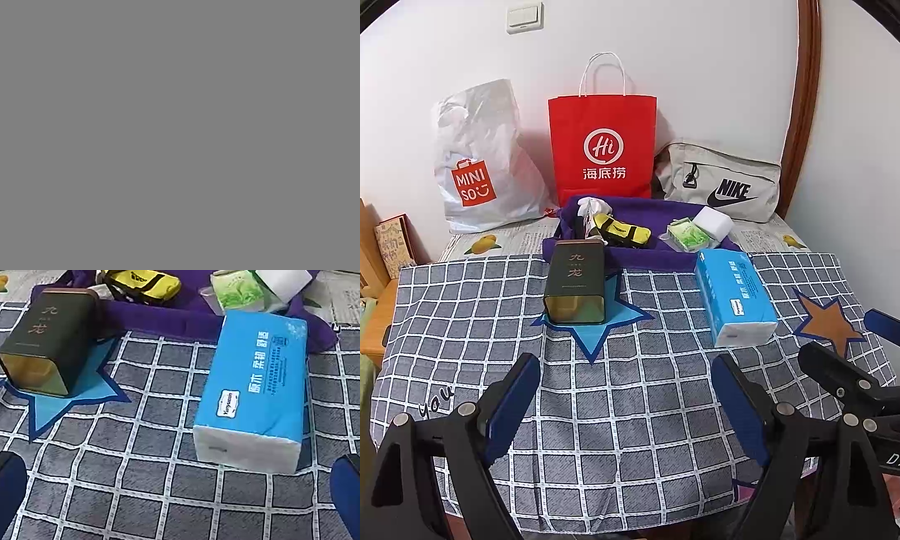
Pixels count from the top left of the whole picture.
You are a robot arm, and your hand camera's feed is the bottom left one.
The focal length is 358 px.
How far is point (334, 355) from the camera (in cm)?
39.0
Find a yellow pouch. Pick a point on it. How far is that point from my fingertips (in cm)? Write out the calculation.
Where the fingertips would meet: at (181, 450), depth ≈ 12.9 cm
Yellow pouch: at (140, 283), depth ≈ 46.9 cm
Ahead = object depth − fingertip depth = 46.9 − 12.9 = 34.0 cm
Right of the fingertips ≈ -5.3 cm
Down from the fingertips ≈ -12.8 cm
Straight-line distance = √(ahead² + right² + down²) = √(34.0² + (-5.3)² + (-12.8)²) = 36.7 cm
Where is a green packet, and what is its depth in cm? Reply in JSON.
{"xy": [236, 290], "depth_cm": 44.3}
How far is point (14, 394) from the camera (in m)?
0.384
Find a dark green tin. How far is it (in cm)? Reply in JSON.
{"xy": [49, 343], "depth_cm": 34.9}
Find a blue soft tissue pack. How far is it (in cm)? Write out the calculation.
Location: (256, 389)
Opposite edges: (204, 388), (306, 396)
Span in pixels = √((306 − 204)² + (396 − 388)²) = 102 px
Actual span ≈ 8.7 cm
Depth = focal length × actual span ÷ span in pixels = 358 × 8.7 ÷ 102 = 30.5 cm
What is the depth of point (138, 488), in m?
0.291
